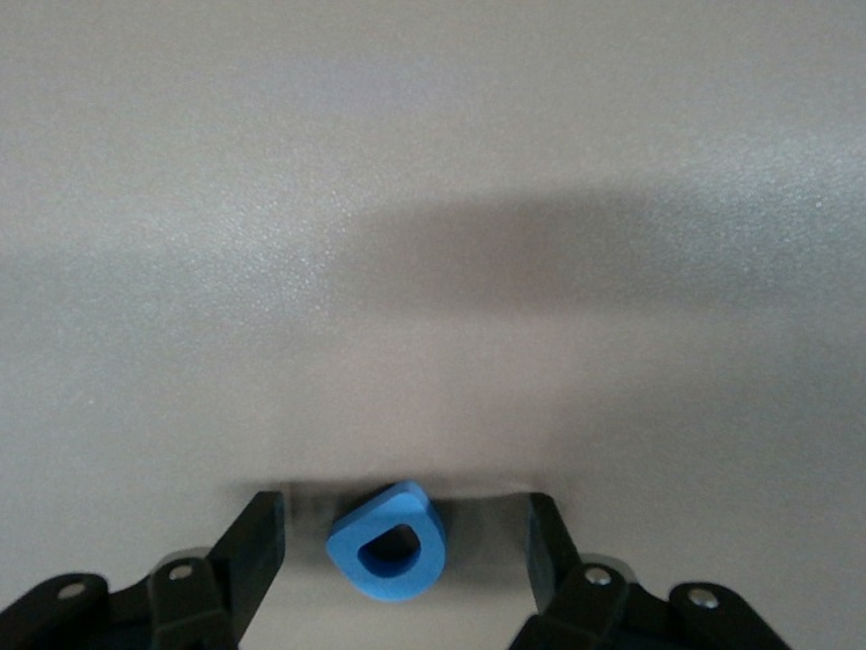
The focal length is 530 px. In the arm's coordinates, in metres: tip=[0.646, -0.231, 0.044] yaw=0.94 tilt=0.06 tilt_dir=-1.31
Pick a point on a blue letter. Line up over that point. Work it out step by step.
Blue letter: pixel (391, 543)
Going straight down, the gripper lands at: (405, 524)
Gap right in the image ≈ -0.005 m
Gap up in the image ≈ -0.006 m
Image right, in the arm's axes = (cos(yaw), sin(yaw)) = (cos(0.94), sin(0.94)) = (0.590, 0.808)
Image up, in the arm's axes = (-sin(yaw), cos(yaw)) = (-0.808, 0.590)
Move = gap right × image right + gap up × image up = -0.005 × (0.590, 0.808) + (-0.006) × (-0.808, 0.590) = (0.002, -0.008) m
Goal = tip + move = (0.646, -0.231) + (0.002, -0.008) = (0.648, -0.239) m
Distance to move = √(0.002² + (-0.008)²) = 0.008 m
Already lined up (within 0.02 m)? 0.008 < 0.02, so yes
